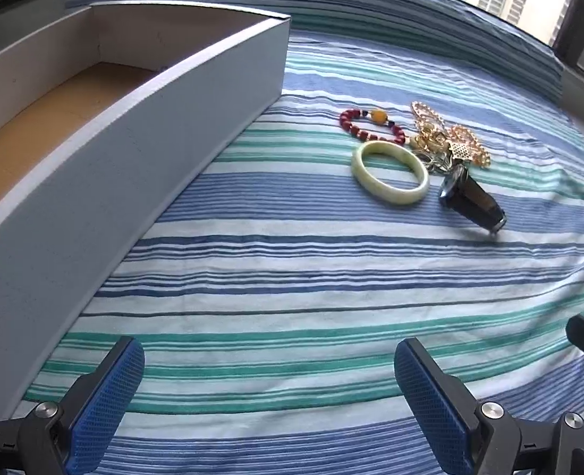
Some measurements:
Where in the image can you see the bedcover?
(297, 282)
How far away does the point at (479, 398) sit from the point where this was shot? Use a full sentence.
The camera depth at the point at (479, 398) is 18 cm.
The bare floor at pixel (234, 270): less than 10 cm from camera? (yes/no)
I don't see a bare floor.
